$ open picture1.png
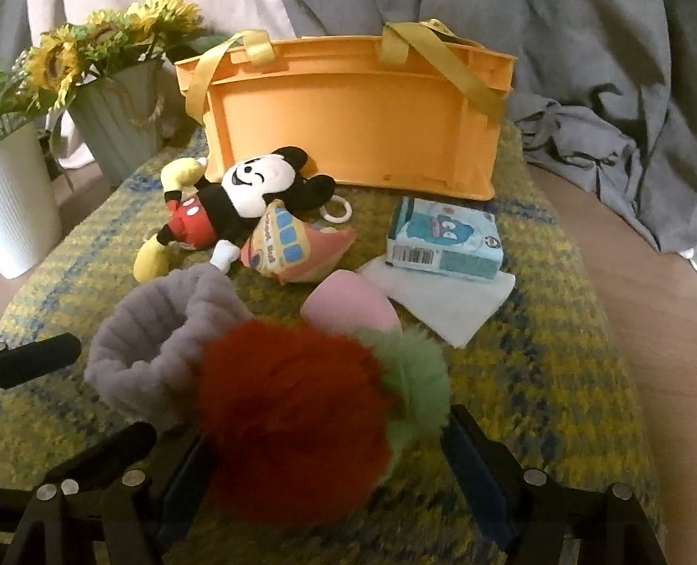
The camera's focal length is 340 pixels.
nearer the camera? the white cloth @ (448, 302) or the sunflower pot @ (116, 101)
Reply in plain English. Between the sunflower pot @ (116, 101) and the white cloth @ (448, 302), the nearer to the camera turns out to be the white cloth.
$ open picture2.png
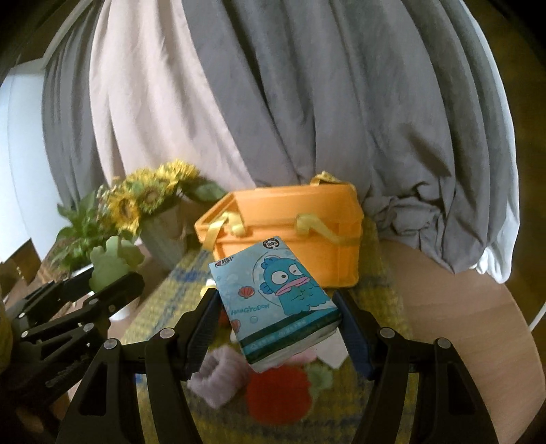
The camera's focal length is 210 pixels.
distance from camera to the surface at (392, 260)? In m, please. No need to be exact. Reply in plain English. Looking through the camera, the surface at (392, 260) is about 0.41 m away.
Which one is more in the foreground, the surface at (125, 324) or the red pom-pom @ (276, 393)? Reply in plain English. Between the surface at (125, 324) and the red pom-pom @ (276, 393), the one that comes first in depth is the red pom-pom @ (276, 393).
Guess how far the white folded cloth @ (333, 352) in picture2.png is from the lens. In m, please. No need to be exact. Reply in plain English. The camera sees the white folded cloth @ (333, 352) in picture2.png at a depth of 0.25 m.
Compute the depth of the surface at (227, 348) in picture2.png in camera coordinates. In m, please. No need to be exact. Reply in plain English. The surface at (227, 348) in picture2.png sits 0.23 m from the camera.
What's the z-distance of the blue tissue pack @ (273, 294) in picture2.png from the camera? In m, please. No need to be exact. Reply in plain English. Along the camera's viewing axis, the blue tissue pack @ (273, 294) in picture2.png is 0.10 m out.
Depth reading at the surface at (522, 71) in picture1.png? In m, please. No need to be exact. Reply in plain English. The surface at (522, 71) in picture1.png has a depth from the camera of 0.37 m.
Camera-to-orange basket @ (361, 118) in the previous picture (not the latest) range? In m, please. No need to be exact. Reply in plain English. The camera's distance to the orange basket @ (361, 118) in the previous picture (not the latest) comes out to 0.26 m.
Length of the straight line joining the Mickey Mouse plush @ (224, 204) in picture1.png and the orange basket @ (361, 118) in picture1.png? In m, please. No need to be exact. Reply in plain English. distance from the Mickey Mouse plush @ (224, 204) in picture1.png to the orange basket @ (361, 118) in picture1.png is roughly 0.13 m
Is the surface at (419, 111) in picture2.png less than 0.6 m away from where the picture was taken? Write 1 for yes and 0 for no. 1
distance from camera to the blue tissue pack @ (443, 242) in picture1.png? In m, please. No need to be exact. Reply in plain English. The blue tissue pack @ (443, 242) in picture1.png is at a depth of 0.19 m.
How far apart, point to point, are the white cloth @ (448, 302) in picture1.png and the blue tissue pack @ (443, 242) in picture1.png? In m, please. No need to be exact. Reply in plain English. The 3D distance between the white cloth @ (448, 302) in picture1.png and the blue tissue pack @ (443, 242) in picture1.png comes to 0.03 m.
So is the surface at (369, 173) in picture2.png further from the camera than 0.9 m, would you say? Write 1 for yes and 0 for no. 0
